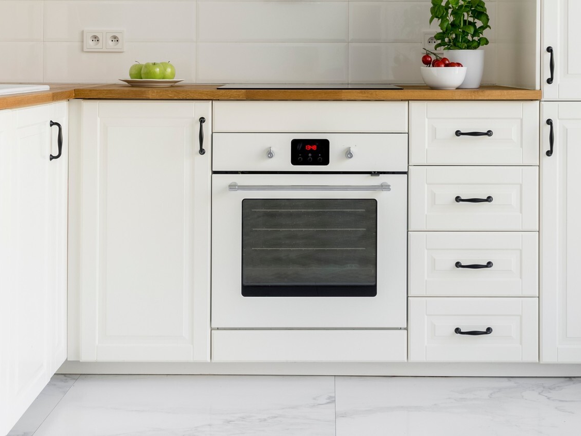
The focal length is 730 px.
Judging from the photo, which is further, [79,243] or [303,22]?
[303,22]

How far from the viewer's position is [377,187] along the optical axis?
83.2 inches

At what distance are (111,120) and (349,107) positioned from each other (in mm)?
690

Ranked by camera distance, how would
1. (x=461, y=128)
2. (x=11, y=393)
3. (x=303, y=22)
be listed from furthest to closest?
1. (x=303, y=22)
2. (x=461, y=128)
3. (x=11, y=393)

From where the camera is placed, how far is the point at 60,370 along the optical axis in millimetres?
2298

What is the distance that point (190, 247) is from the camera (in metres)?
2.14

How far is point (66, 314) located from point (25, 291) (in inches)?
16.8

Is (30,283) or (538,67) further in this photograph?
(538,67)

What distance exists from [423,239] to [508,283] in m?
0.29

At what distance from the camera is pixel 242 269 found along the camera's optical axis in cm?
214

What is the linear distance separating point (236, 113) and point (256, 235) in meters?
0.36

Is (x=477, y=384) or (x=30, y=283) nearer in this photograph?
(x=30, y=283)

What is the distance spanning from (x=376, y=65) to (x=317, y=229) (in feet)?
2.85

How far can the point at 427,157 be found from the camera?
6.94ft

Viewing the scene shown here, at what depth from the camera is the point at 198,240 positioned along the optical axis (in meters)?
2.14

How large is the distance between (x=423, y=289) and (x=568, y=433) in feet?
1.81

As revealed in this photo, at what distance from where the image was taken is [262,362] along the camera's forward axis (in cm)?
226

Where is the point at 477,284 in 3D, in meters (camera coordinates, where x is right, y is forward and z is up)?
(0.56, 2.15, -0.20)

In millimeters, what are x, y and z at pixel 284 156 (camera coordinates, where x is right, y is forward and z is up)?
(-18, 2112, 179)

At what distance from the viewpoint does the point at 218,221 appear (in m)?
2.14

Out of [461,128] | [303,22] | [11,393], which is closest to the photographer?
[11,393]

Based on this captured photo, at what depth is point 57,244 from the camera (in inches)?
80.1

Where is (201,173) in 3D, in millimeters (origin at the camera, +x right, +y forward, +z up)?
(-258, 2118, 130)
